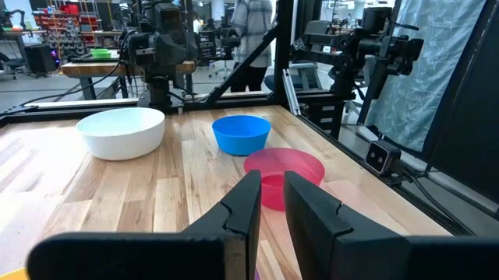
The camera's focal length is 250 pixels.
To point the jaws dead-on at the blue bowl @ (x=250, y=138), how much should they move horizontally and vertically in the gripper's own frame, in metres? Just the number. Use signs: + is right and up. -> (-0.013, -0.097)
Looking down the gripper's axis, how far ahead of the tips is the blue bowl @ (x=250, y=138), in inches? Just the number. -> 13.6
